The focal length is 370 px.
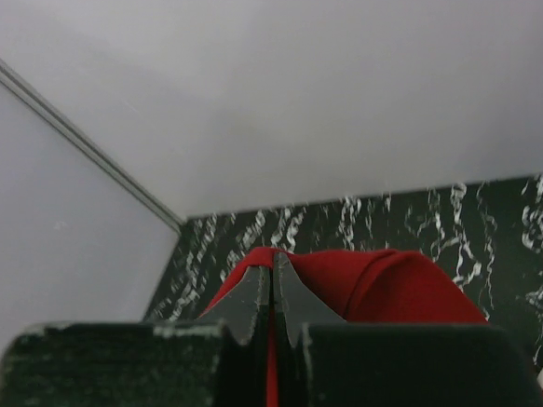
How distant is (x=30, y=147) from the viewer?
782 mm

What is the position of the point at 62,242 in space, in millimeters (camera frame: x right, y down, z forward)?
(-469, 88, 817)

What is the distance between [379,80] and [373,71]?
0.063 ft

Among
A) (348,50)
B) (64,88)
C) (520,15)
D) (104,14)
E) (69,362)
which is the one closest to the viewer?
(69,362)

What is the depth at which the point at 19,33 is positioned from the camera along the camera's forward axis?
66.0 centimetres

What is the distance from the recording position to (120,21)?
58.8 cm

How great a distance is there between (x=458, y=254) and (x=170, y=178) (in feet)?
2.197

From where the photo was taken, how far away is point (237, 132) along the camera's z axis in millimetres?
731

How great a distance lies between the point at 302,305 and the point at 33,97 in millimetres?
895

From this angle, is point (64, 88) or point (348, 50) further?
point (64, 88)

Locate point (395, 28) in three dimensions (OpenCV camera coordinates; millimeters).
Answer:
(167, -237, 494)

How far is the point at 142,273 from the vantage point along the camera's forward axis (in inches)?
38.58

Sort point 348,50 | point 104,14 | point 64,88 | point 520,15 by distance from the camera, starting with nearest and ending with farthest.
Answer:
point 520,15 < point 348,50 < point 104,14 < point 64,88

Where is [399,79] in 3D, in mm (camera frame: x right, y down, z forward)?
(194, -188, 554)

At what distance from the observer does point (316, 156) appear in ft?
2.419

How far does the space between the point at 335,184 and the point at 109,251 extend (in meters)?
0.580

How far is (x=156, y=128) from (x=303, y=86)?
349mm

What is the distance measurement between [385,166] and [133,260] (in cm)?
67.8

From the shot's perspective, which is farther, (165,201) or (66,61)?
(165,201)

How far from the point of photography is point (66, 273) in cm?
81.7

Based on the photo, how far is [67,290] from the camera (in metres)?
0.815

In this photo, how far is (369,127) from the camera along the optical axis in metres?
0.642
